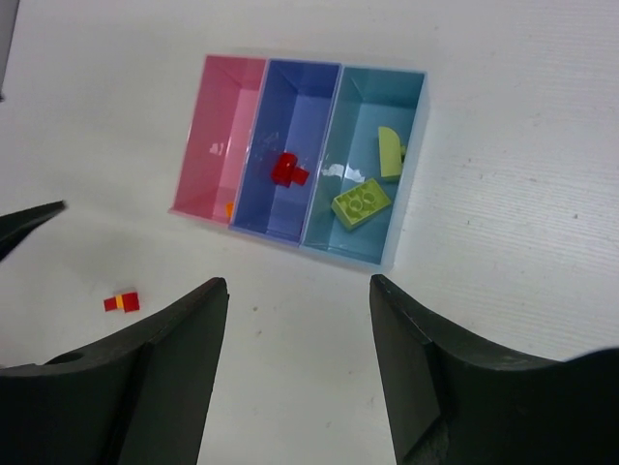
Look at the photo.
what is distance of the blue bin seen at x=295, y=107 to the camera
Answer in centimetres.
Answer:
Around 42.2 centimetres.
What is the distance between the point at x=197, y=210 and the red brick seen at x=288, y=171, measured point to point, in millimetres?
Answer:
Around 110 millimetres.
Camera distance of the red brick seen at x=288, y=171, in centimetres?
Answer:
Around 40.9 centimetres.
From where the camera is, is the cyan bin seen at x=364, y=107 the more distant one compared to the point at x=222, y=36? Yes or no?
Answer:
No.
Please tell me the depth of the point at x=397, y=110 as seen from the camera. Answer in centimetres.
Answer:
Around 38.2 centimetres.
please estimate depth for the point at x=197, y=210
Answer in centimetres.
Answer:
Around 42.3 centimetres.
